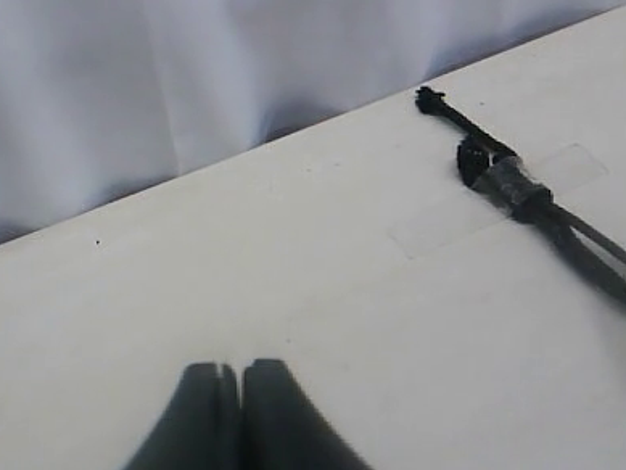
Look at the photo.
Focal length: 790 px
closest to lens, the spot at pixel (x=465, y=16) or the spot at pixel (x=108, y=367) = The spot at pixel (x=108, y=367).
viewer distance to the spot at pixel (x=380, y=16) = 530 mm.
the spot at pixel (x=578, y=239) distance from viewpoint = 483 mm.
viewer distance to the spot at pixel (x=168, y=136) = 511 mm.
the spot at pixel (x=42, y=16) depth value = 413 mm.
dist the spot at pixel (x=481, y=23) to the spot at pixel (x=380, y=16) = 93 mm.
depth at the spot at pixel (x=481, y=23) = 584 mm.
